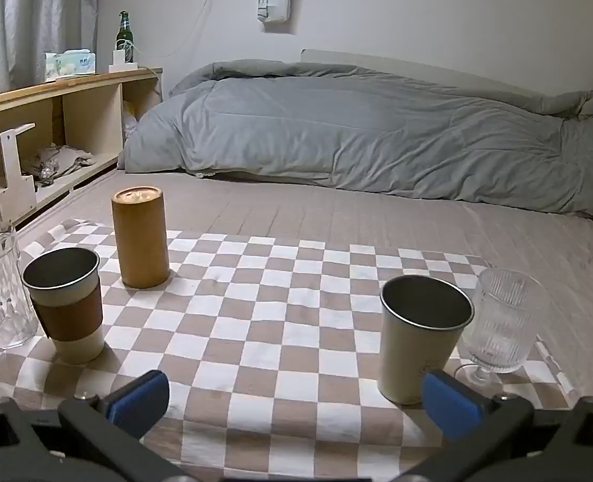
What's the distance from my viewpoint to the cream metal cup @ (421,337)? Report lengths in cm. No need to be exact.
The cream metal cup @ (421,337) sits about 30 centimetres away.

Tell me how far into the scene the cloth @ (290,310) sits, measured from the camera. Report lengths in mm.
Looks like 473 millimetres.

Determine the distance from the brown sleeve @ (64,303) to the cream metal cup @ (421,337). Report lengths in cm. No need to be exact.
Looks like 31 centimetres.

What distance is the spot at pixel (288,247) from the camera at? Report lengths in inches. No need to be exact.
Maybe 24 inches.

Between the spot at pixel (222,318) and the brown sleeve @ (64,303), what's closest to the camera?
That's the brown sleeve @ (64,303).

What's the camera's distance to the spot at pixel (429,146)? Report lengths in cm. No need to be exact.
That's 117 centimetres.

